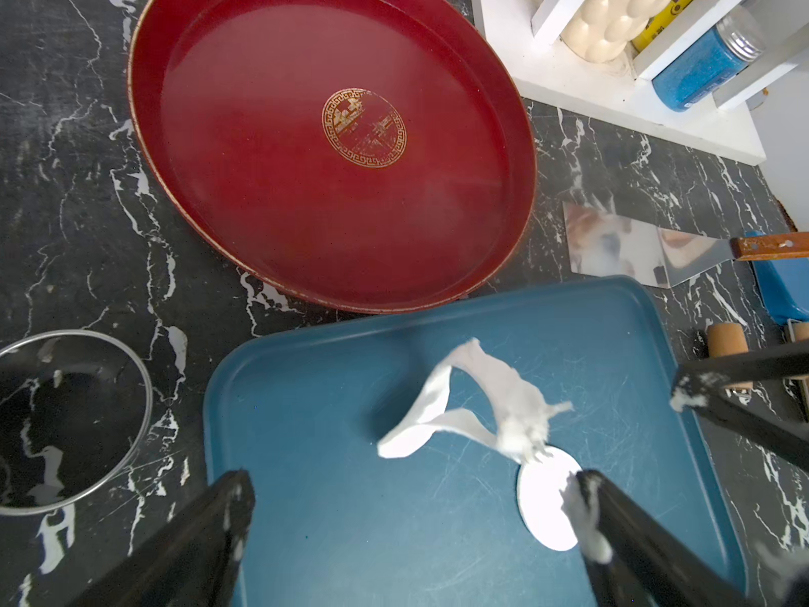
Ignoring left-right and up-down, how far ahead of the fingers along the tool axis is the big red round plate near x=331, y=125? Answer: 23.6cm
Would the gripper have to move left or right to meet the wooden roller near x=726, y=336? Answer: right
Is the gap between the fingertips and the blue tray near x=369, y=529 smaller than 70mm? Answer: no
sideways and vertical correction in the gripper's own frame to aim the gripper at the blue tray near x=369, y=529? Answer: 2.7cm to the left / 12.2cm down
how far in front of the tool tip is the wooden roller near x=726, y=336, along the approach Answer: 22.4cm
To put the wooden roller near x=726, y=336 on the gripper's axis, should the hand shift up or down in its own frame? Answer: down
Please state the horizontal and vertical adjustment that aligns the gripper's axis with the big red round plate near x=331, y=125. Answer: 6.5cm to the left / 7.9cm up
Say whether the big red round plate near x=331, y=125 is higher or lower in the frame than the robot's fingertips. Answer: higher
